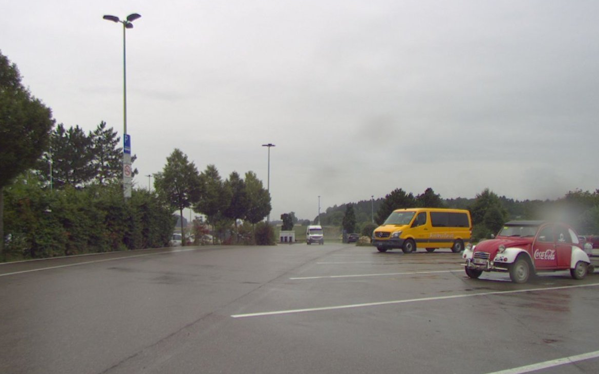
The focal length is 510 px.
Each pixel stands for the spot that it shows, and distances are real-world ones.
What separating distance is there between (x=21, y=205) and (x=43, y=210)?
5.17 feet

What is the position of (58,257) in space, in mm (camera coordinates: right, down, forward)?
(-8028, 2237, 15954)

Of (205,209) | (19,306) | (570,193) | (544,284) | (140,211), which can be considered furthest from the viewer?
(570,193)

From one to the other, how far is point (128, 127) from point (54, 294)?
15.6 m

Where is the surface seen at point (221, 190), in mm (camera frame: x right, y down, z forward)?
(-5342, 232, 34064)

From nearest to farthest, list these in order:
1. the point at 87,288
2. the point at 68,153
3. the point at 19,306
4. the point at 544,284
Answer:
1. the point at 19,306
2. the point at 87,288
3. the point at 544,284
4. the point at 68,153

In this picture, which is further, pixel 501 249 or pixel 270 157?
pixel 270 157

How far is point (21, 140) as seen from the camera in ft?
45.7

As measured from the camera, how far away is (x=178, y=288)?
9704 mm

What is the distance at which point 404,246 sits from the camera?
26329 millimetres

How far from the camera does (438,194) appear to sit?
175 feet

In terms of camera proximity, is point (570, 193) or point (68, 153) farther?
point (570, 193)

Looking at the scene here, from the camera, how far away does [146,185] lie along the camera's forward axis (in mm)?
23888

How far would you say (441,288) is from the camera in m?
11.1

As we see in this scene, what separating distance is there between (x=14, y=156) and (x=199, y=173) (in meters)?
15.3

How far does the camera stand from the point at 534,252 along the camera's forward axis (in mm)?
13404

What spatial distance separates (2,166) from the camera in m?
14.0

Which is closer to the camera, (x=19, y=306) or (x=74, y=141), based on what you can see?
(x=19, y=306)

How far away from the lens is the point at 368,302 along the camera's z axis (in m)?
8.93

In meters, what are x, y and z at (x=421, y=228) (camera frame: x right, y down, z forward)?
(5.99, 2.08, 26.61)

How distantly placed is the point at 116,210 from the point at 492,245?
47.8ft

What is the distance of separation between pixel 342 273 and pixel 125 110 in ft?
47.6

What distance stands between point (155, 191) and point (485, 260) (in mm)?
16126
